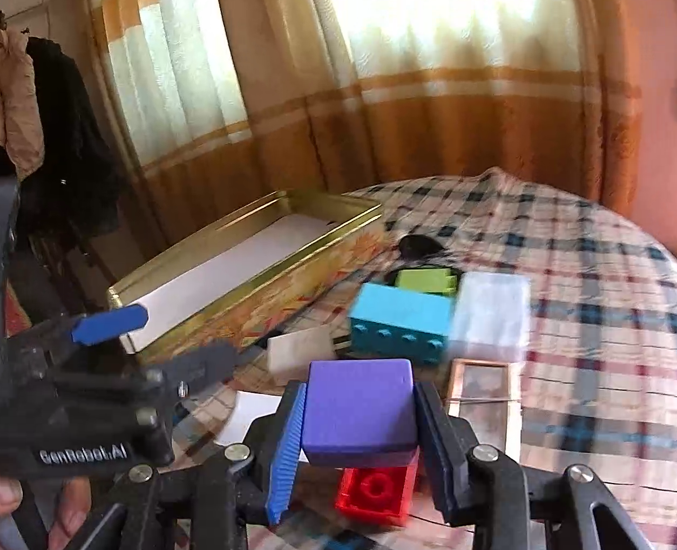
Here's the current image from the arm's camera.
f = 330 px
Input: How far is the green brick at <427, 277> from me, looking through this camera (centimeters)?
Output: 24.5 centimetres
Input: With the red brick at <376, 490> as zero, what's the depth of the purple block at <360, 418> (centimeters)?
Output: -2.8 centimetres
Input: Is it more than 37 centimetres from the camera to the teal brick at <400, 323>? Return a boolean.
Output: false
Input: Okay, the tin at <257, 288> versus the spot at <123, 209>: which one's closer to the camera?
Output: the tin at <257, 288>
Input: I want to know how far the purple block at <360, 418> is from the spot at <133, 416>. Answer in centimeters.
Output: 7.4 centimetres
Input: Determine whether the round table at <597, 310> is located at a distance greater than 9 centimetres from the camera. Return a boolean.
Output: true
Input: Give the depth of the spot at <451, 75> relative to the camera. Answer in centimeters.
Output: 59.6 centimetres
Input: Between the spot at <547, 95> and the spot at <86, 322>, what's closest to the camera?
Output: the spot at <86, 322>
